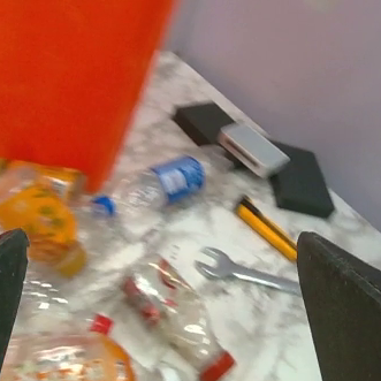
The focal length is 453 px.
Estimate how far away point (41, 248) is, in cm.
43.4
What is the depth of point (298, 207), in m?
0.74
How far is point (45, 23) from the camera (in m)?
0.46
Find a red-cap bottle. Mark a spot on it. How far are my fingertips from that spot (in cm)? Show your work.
Where the fingertips would meet: at (162, 242), depth ≈ 14.9 cm
Red-cap bottle: at (173, 319), depth ≈ 48.4 cm
Forward = object depth - fingertip depth = 48.4 - 14.9 = 33.5 cm
Right of the fingertips ≈ -0.3 cm
Down from the fingertips ≈ 12.5 cm
Straight-line distance = √(forward² + right² + down²) = √(33.5² + (-0.3)² + 12.5²) = 35.8 cm
